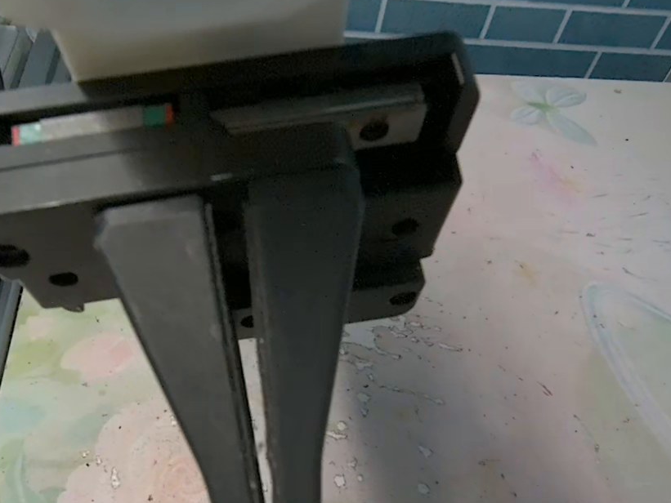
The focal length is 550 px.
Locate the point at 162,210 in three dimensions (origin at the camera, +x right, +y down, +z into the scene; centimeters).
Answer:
(-2.8, -0.6, 8.9)

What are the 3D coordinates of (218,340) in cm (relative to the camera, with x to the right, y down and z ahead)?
(-1.8, 1.3, 8.4)

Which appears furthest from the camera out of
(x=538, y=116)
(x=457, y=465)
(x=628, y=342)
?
(x=538, y=116)

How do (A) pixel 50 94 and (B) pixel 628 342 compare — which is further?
(B) pixel 628 342

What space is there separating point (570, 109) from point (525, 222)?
7.94 inches

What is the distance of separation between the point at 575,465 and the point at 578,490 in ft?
0.053

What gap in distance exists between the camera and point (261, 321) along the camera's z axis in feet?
0.290

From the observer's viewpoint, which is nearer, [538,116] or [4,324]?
[4,324]

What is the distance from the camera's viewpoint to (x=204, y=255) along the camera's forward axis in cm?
8.7

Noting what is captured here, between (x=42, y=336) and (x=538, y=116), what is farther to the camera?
(x=538, y=116)

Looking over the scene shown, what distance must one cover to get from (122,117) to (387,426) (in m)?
0.275

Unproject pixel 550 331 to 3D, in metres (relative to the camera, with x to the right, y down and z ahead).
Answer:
(0.152, 0.057, 0.416)

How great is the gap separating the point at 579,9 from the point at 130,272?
742 mm

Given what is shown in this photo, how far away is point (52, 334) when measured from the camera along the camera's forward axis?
334mm

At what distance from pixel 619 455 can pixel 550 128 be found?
350 mm

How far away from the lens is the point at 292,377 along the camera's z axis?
0.282ft

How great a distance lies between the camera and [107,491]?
0.889ft

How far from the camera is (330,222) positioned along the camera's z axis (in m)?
0.094

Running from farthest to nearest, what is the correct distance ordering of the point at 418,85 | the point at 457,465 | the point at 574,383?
the point at 574,383
the point at 457,465
the point at 418,85

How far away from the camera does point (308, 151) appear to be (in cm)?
9.7

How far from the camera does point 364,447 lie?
319 mm

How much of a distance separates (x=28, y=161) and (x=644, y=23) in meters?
0.798

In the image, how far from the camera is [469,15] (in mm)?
696
